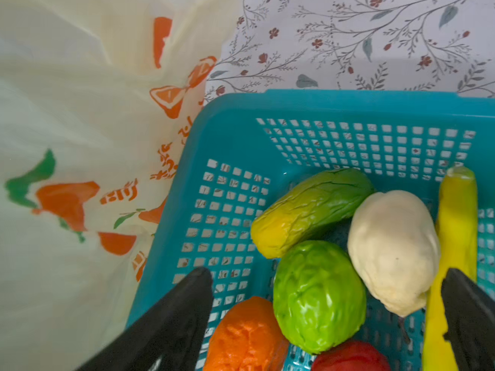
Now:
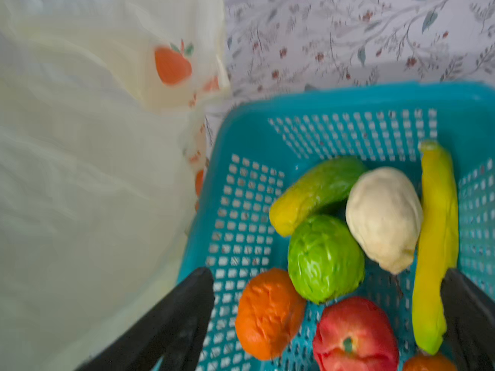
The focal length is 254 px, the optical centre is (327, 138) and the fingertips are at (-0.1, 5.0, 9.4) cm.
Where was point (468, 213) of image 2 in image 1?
out of view
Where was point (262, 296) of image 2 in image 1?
[239, 340]
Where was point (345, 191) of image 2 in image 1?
[345, 211]
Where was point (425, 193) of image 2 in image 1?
[442, 224]
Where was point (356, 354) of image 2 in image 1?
out of view
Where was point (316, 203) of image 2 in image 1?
[310, 223]
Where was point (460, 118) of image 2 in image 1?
out of view
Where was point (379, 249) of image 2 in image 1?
[390, 293]
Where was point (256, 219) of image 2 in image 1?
[235, 236]
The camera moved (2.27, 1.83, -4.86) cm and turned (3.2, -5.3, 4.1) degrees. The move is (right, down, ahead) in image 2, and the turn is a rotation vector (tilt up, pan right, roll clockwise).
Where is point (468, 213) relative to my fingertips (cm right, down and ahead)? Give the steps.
Same point in image 1: out of view, so can't triangulate
Depth: about 21.2 cm
Right of the camera: about 11.8 cm
Down from the camera: about 5.9 cm
Offset = (right, down, depth) - fingertips = (11.8, 5.9, 21.2) - (-0.1, 5.0, 9.4) = (11.9, 0.9, 11.8) cm
Between the fingers? no
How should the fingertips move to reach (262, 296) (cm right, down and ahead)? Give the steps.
Same point in image 1: (239, 340)
Lens distortion: small
Corrected for the turn = (239, 340) rotated by (-3.2, 5.3, -4.1) degrees = (276, 364)
Parallax in y = 364 - 296 = 68 px
Pixels from centre = 364 - 138 = 226 px
Depth = (focal length * move down - pixels from centre * move ahead) / parallax = (254 * 1.83 - 226 * (-4.86)) / 68 = (464.82 - (-1098.36)) / 68 = 1563.18 / 68 = 23.0 cm
Right of the camera: about -5.9 cm
Down from the camera: about 13.5 cm
Offset = (right, down, depth) - fingertips = (-5.9, 13.5, 23.0) - (-0.1, 5.0, 9.4) = (-5.8, 8.5, 13.6) cm
Between the fingers? no
